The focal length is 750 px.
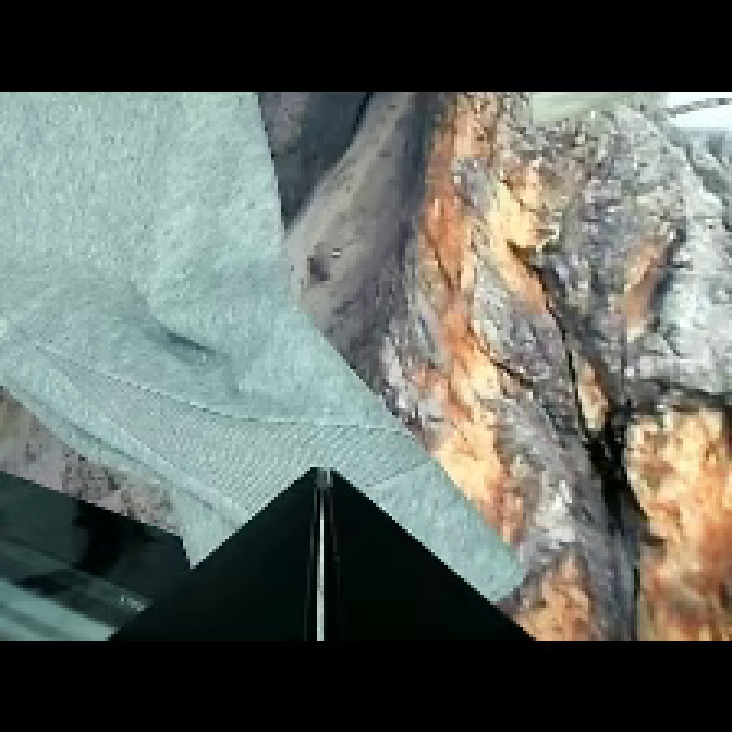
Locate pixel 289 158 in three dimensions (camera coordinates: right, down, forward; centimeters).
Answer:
(-1.5, -12.8, 38.8)

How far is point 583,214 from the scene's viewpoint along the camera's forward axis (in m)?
0.317

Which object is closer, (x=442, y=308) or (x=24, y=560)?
(x=442, y=308)

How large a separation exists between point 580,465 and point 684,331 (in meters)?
0.069

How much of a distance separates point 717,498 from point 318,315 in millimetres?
197

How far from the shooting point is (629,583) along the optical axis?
1.043 ft

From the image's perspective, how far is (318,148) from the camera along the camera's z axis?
380 millimetres

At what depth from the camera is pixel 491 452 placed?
1.114 ft

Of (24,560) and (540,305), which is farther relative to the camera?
(24,560)

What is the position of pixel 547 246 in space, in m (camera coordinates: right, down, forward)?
(0.099, -0.069, 0.323)

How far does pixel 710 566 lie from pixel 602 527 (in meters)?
0.042

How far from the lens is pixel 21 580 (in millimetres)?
516

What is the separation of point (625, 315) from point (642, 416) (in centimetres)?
4.3

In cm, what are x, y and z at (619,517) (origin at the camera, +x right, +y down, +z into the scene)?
(12.9, 4.8, 32.0)

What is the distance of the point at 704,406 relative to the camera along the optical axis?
0.304m

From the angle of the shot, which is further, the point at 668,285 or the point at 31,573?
the point at 31,573

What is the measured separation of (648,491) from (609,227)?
112mm

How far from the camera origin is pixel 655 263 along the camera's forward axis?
0.307 meters

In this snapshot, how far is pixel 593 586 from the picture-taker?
0.324 meters

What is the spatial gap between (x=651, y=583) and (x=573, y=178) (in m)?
0.174

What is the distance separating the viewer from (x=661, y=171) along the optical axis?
0.306m
